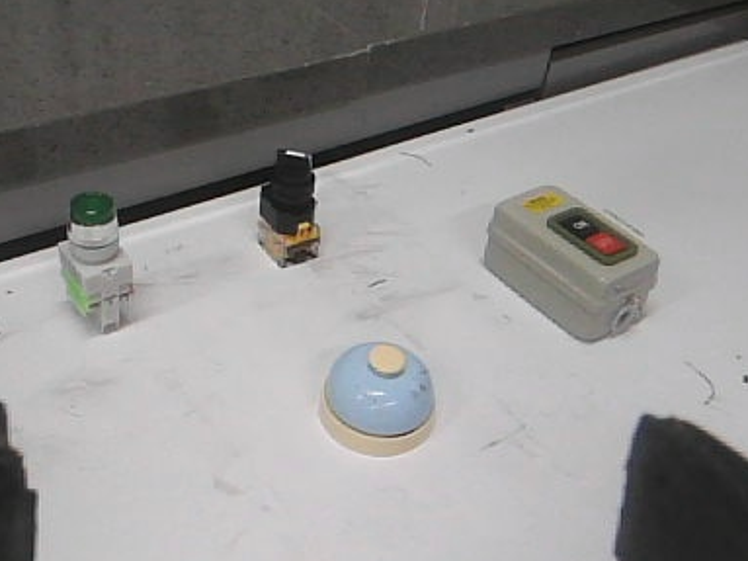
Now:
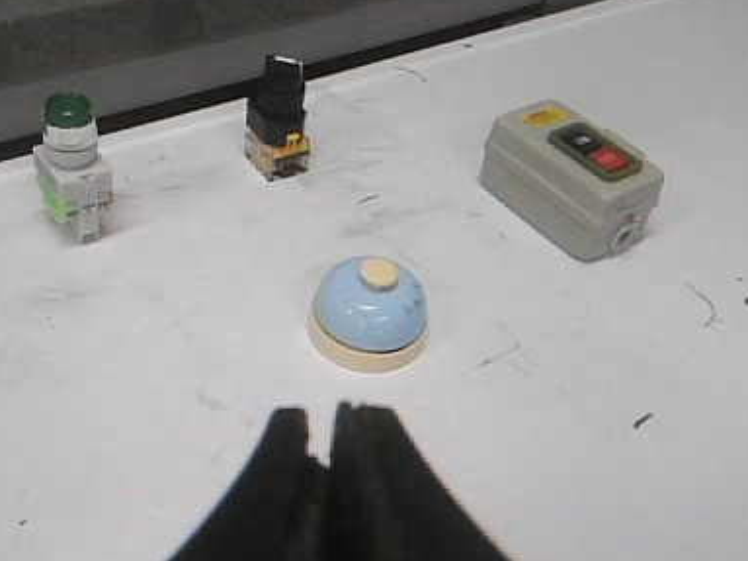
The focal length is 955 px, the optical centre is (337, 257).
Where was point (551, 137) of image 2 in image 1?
[550, 222]
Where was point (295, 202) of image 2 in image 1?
[307, 287]
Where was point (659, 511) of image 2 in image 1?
out of view
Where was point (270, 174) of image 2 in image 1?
[282, 261]
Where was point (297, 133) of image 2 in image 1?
[308, 222]
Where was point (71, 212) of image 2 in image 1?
[94, 303]
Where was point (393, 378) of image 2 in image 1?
[403, 460]
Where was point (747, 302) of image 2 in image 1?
[745, 379]
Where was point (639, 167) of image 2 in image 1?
[636, 250]
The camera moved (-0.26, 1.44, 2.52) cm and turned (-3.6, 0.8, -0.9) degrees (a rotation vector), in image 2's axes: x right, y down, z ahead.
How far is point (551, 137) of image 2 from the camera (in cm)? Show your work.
Same point in image 1: (550, 222)
Lens distortion: small
Without the rotation = (550, 222) rotated by (3.6, -0.8, 0.9) degrees = (538, 165)
Disparity in y = 165 - 137 = 28 px
Pixels from centre = 165 - 257 = -92 px
Depth = (focal length * move down - pixels from centre * move ahead) / disparity = (955 * 1.44 - (-92) * 2.52) / 28 = (1375.2 - (-231.84)) / 28 = 1607.04 / 28 = 57.4 cm
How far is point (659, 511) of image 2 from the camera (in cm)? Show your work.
Same point in image 1: out of view, so can't triangulate
Depth by eye ~ 44.2 cm
